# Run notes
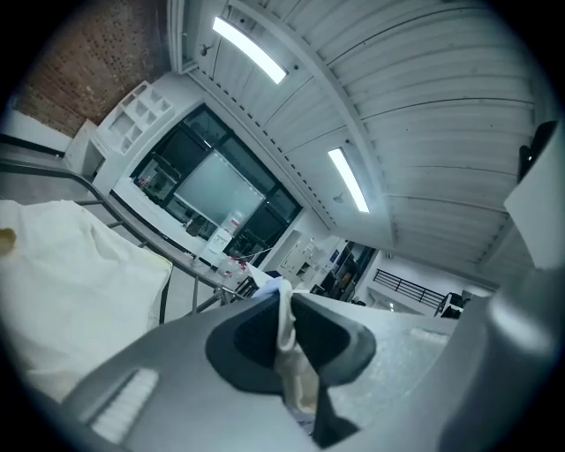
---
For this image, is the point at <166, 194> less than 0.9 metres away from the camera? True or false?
false
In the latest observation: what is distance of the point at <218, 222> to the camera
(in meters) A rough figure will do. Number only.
2.7
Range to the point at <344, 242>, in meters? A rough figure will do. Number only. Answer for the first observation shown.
4.5
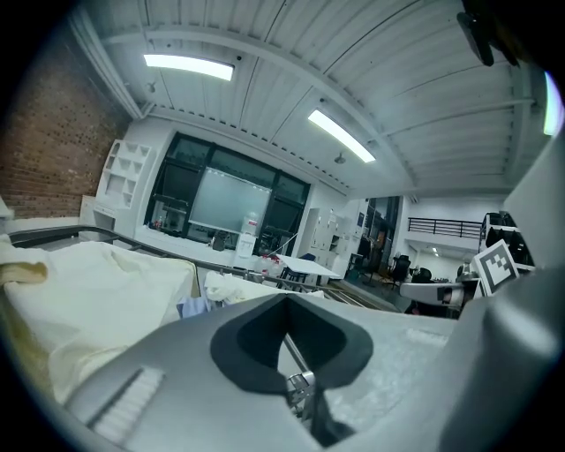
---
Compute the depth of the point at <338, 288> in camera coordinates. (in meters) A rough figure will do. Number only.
2.8
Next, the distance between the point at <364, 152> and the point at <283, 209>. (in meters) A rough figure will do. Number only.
2.2
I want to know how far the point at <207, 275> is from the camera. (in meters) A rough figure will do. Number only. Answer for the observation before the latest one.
2.1
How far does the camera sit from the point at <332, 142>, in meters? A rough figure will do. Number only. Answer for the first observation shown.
1.7
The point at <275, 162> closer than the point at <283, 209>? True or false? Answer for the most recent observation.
true
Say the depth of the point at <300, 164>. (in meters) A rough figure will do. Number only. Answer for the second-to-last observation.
2.6
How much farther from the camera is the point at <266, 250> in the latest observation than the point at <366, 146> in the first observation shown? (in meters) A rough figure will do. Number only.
2.0
